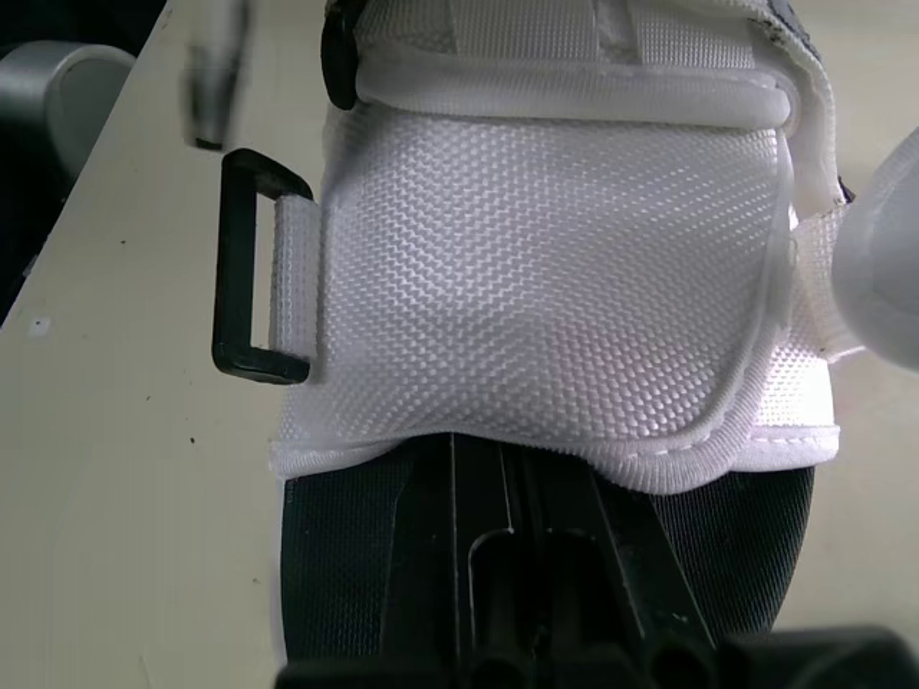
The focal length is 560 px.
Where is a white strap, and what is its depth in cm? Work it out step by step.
Location: (297, 216)
Edges: (293, 354), (298, 196)
Apparent size = √((298 - 293)² + (354 - 196)²) = 158 px
Actual size ≈ 2.5 cm
Distance = focal length · actual size / apparent size = 560 · 2.5 / 158 = 8.9 cm
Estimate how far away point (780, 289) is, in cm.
8.1
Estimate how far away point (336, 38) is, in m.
0.085
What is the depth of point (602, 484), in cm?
6.8
